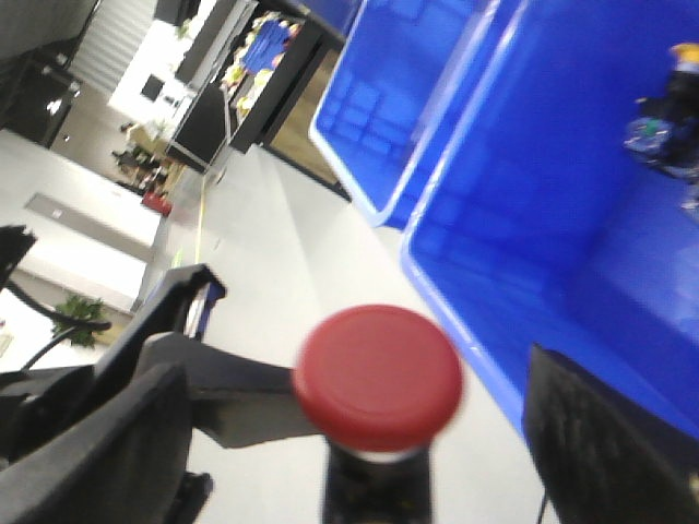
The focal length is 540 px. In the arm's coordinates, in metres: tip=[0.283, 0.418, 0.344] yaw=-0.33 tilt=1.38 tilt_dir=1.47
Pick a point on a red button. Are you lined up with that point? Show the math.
Red button: pixel (377, 373)
Going straight down, the gripper lands at: (360, 397)
Error right in the image ≈ 0.005 m
Error up in the image ≈ 0.004 m
Image right, in the arm's axes = (cos(yaw), sin(yaw)) = (cos(-0.33), sin(-0.33)) = (0.946, -0.324)
Image up, in the arm's axes = (-sin(yaw), cos(yaw)) = (0.324, 0.946)
Move = error right * image right + error up * image up = 0.005 * (0.946, -0.324) + 0.004 * (0.324, 0.946) = (0.006, 0.002) m
New position = tip + move = (0.283, 0.418) + (0.006, 0.002) = (0.289, 0.420) m
Length of the move = sqrt(0.006^2 + 0.002^2) = 0.006 m
Lined up (within 0.02 m)? 0.006 < 0.02, so yes
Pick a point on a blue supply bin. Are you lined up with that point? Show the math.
Blue supply bin: pixel (544, 239)
Going straight down, the gripper lands at: (360, 397)
Error right in the image ≈ -0.035 m (measured in the arm's xy plane; from this camera angle, the point appears right of the landing spot)
Error up in the image ≈ 0.290 m
Image right, in the arm's axes = (cos(yaw), sin(yaw)) = (cos(-0.33), sin(-0.33)) = (0.946, -0.324)
Image up, in the arm's axes = (-sin(yaw), cos(yaw)) = (0.324, 0.946)
Move = error right * image right + error up * image up = -0.035 * (0.946, -0.324) + 0.290 * (0.324, 0.946) = (0.061, 0.286) m
New position = tip + move = (0.283, 0.418) + (0.061, 0.286) = (0.344, 0.704) m
Length of the move = sqrt(0.061^2 + 0.286^2) = 0.292 m
Lined up (within 0.02 m)? 0.292 >= 0.02, so no
